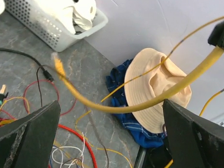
farther from viewpoint the spot at pixel column 195, row 35 vs the spot at pixel column 75, row 116:
The spot at pixel column 195, row 35
the spot at pixel column 118, row 148 camera depth:
19.2 in
the spot at pixel column 102, row 143 depth value:
18.5 in
the spot at pixel column 91, row 79 observed depth:
23.6 in
the spot at pixel column 1, row 53 depth from viewpoint:
18.2 in
depth of the spot at pixel column 81, row 5:
23.4 in
the spot at pixel column 75, row 116 to the spot at pixel column 118, row 148 dist:
5.5 in
